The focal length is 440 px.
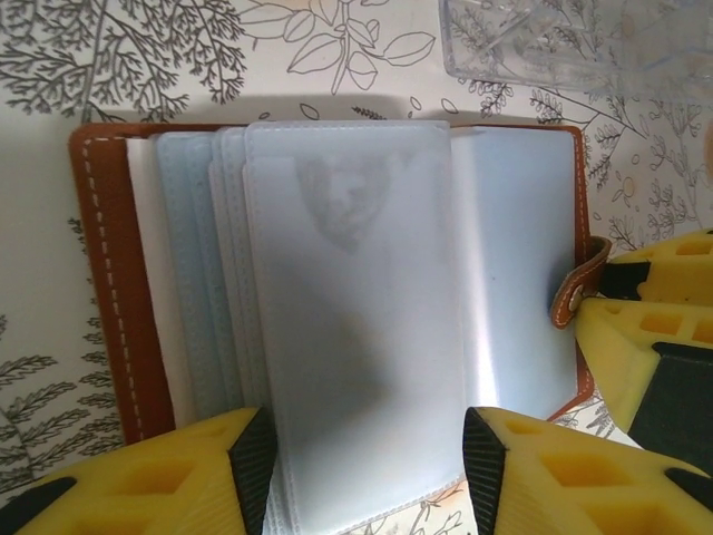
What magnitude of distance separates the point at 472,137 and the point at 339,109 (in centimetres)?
3.7

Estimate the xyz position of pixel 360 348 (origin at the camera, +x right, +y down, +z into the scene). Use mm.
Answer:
(0, 18, 99)

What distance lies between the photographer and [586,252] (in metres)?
0.16

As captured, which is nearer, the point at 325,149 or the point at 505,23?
the point at 325,149

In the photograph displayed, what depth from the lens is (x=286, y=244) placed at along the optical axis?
8.9cm

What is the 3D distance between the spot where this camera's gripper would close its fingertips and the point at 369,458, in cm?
1.5

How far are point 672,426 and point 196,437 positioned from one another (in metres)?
0.12

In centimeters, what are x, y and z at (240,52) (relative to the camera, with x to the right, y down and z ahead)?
(-2.8, -5.0, 9.9)

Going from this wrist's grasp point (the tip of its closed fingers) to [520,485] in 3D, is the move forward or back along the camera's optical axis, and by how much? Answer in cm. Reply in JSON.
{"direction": "back", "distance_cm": 3.1}

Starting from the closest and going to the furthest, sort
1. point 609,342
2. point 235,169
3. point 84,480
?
point 84,480
point 235,169
point 609,342

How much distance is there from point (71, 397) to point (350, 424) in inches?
2.26

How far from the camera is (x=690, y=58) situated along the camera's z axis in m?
0.21

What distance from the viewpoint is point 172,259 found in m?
0.09

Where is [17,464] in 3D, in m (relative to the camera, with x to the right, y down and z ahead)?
(-0.064, 0.037, 0.080)

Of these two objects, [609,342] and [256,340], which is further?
[609,342]

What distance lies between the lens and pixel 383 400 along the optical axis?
0.10 m

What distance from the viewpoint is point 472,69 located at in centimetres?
13.6

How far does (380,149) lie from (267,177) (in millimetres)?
27

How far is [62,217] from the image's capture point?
0.271ft

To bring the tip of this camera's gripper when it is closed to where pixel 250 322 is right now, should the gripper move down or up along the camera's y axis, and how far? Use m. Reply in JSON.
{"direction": "up", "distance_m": 0.023}

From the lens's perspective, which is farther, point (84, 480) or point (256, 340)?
point (256, 340)

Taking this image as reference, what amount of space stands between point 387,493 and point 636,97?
193 mm

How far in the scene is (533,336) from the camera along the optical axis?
138mm

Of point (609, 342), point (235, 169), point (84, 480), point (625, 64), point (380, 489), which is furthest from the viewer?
point (625, 64)

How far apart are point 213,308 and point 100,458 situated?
32 mm

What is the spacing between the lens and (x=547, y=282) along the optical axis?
0.14m

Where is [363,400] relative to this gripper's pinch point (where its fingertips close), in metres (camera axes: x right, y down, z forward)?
(-0.001, -0.004, 0.007)
